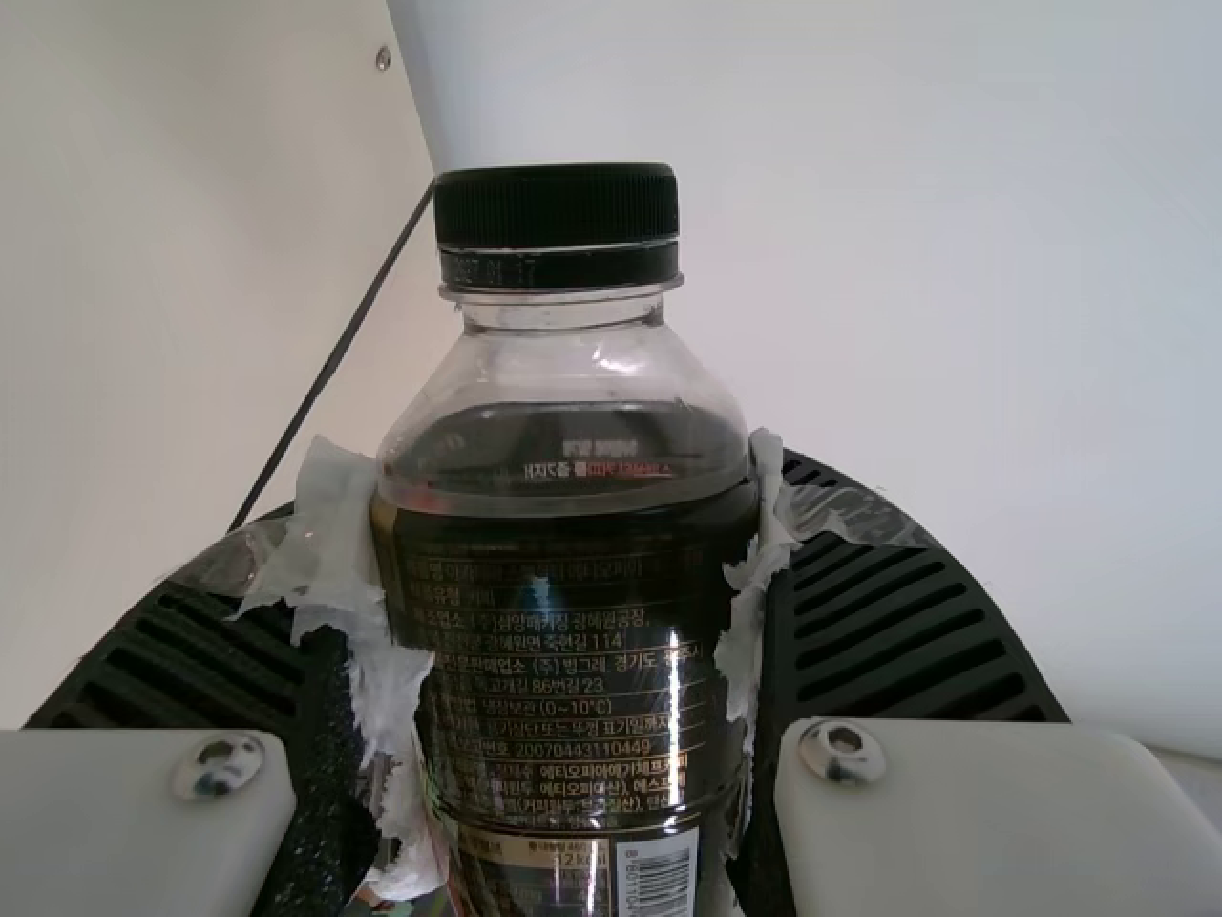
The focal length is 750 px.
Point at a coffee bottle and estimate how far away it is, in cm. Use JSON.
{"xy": [566, 633], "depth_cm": 9.4}
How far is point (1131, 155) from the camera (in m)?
0.40
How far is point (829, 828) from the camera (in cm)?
6.0
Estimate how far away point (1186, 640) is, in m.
0.81
